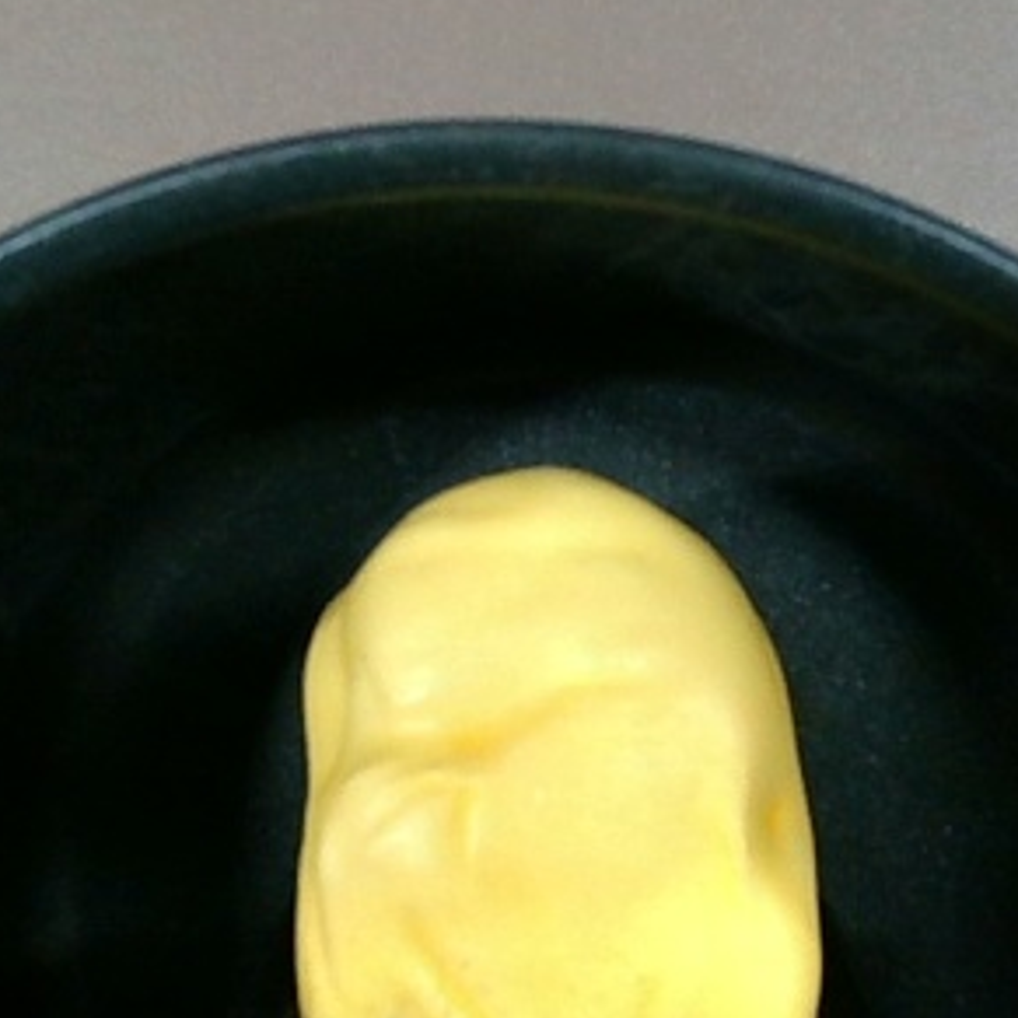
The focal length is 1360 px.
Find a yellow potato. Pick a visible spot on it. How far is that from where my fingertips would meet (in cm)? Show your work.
Where the fingertips would meet: pixel (566, 960), depth ≈ 16.4 cm
Yellow potato: pixel (550, 897), depth ≈ 11.5 cm
Forward = object depth - fingertip depth = 11.5 - 16.4 = -4.9 cm
Right of the fingertips ≈ 0.2 cm
Down from the fingertips ≈ -2.3 cm
Straight-line distance = √(forward² + right² + down²) = √((-4.9)² + 0.2² + (-2.3)²) = 5.4 cm
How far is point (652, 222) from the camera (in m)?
0.104
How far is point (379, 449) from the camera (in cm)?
18.2
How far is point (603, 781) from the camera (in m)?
0.118
